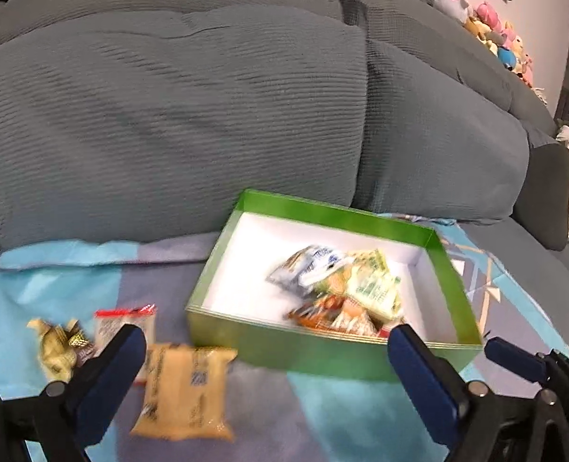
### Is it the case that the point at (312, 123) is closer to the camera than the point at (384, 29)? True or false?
True.

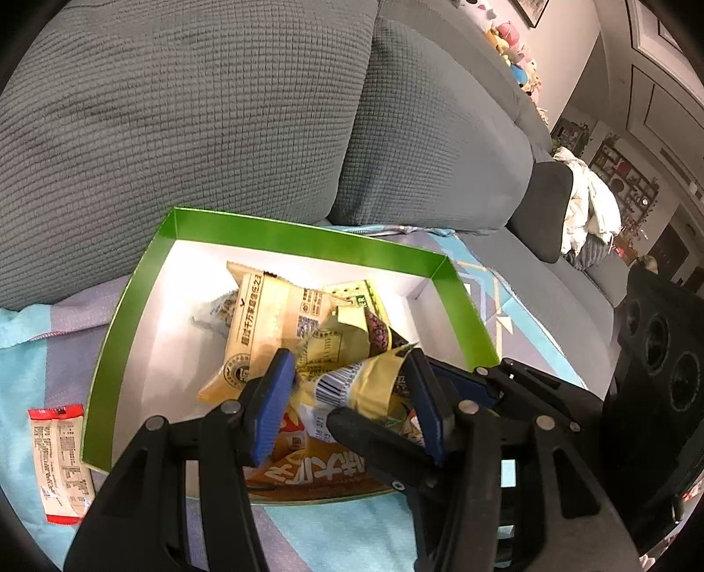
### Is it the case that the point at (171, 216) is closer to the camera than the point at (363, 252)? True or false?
True.

